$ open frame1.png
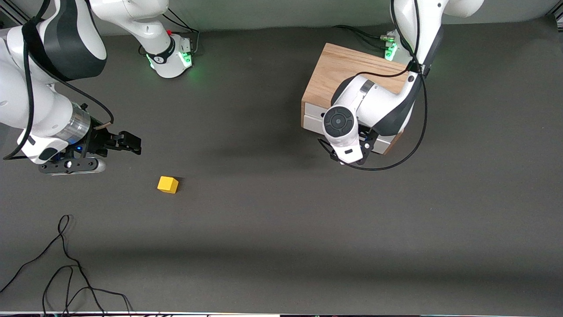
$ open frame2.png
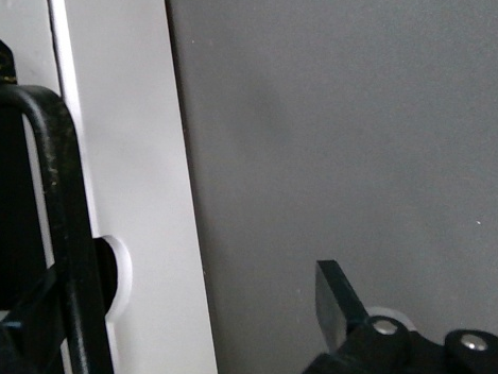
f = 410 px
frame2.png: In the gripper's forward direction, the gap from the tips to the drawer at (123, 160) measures 4.5 centimetres.
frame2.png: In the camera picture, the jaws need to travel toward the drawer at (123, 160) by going up.
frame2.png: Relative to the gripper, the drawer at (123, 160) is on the left.
